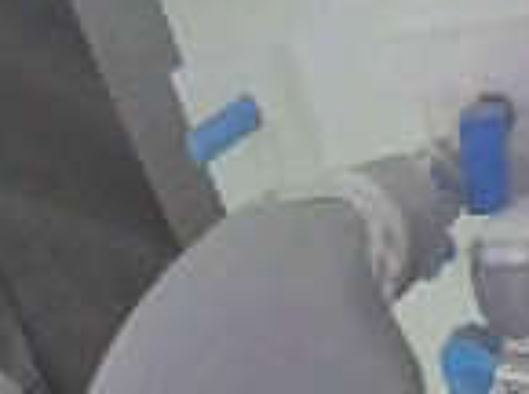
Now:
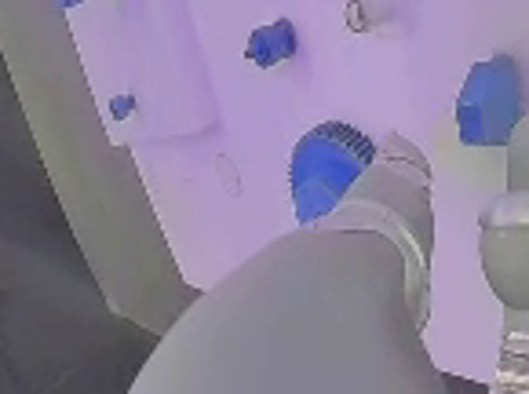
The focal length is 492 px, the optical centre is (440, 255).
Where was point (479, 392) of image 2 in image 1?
out of view
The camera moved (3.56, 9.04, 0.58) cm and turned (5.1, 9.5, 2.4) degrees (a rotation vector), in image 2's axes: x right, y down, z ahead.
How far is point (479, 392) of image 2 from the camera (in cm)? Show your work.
In image 1: out of view, so can't triangulate
Estimated depth ≈ 23.9 cm
